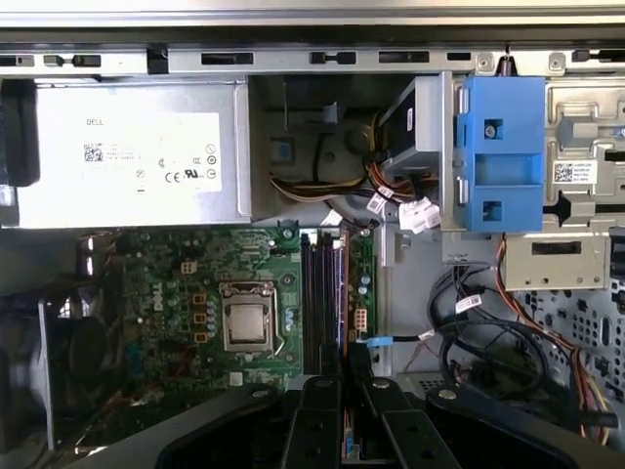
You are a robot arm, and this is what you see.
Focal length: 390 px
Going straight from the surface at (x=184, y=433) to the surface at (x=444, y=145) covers 183 mm.
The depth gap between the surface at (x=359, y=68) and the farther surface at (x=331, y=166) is 164 mm.
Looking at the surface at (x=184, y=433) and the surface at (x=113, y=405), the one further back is the surface at (x=113, y=405).
